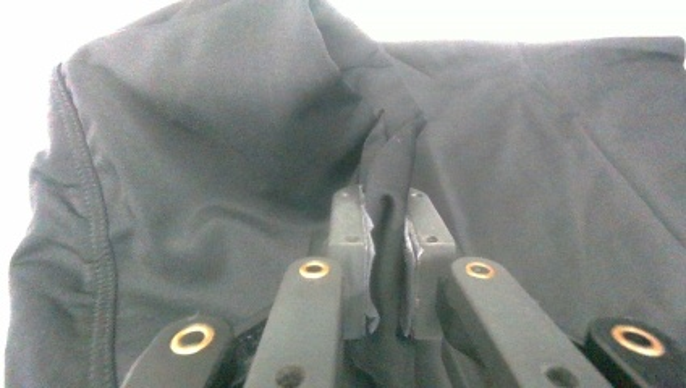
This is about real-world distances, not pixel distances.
- Between the point at column 463, row 319 and the point at column 393, row 210, what's the distance?
- 4cm
- Any idea how far the point at column 227, row 118 is from the point at column 547, row 282?
- 16cm
- Distance from camera to the point at column 199, row 198: does it exceed 6cm?
- Yes
- Find the distance between the point at column 393, row 210 and the camera.
- 9cm
- How far does the point at column 547, row 282 lie from the point of view of this shot?
- 15cm
